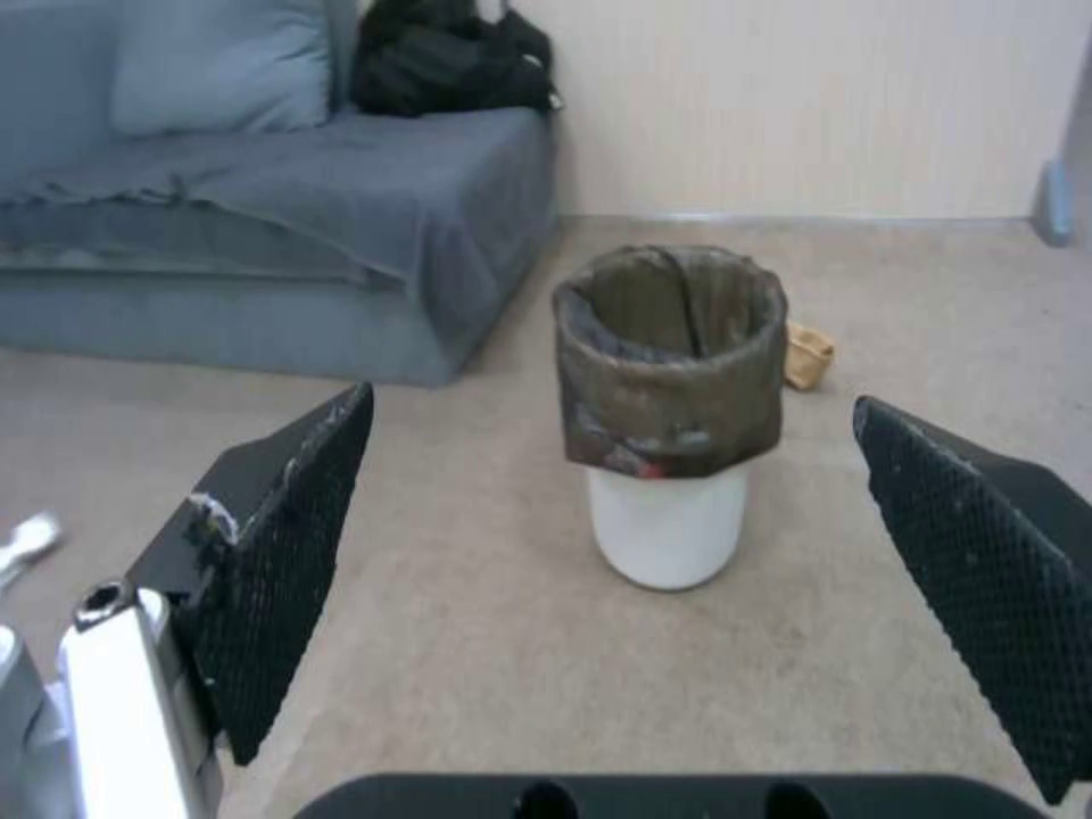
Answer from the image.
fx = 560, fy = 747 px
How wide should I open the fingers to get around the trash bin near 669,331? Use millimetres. 239 mm.
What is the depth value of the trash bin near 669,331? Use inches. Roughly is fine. 30 in.
